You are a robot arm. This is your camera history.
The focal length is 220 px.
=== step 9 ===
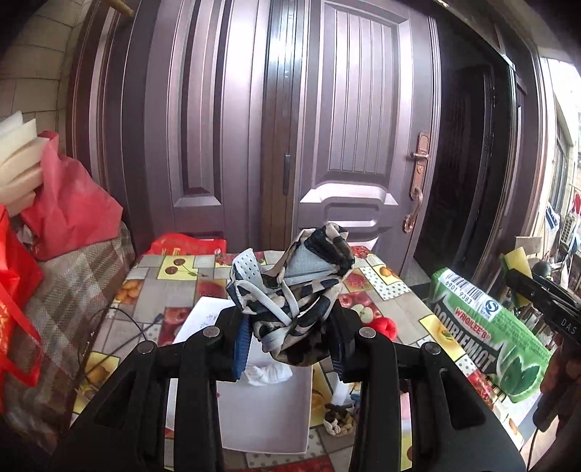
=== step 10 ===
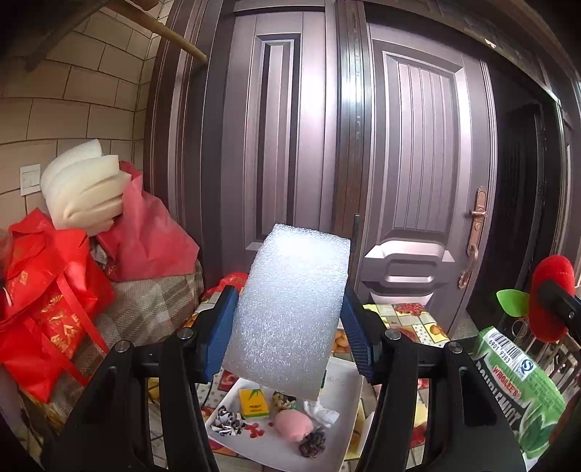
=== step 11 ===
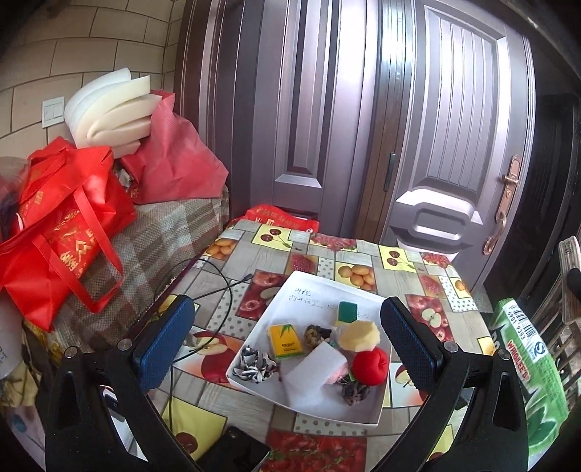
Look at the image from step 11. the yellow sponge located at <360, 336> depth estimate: 34 centimeters
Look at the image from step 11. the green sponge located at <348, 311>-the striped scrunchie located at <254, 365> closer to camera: the striped scrunchie
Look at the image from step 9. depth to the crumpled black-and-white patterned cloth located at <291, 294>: 9 centimeters
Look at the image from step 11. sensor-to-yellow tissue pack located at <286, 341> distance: 37 centimeters
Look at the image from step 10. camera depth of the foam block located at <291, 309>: 10 centimeters
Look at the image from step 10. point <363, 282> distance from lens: 100 centimeters
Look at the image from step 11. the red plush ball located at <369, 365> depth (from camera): 30 centimeters
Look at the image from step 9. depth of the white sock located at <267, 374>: 32 centimeters
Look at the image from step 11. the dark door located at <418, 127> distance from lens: 72 centimeters
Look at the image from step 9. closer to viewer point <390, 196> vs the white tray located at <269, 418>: the white tray located at <269, 418>
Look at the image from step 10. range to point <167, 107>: 66 centimeters
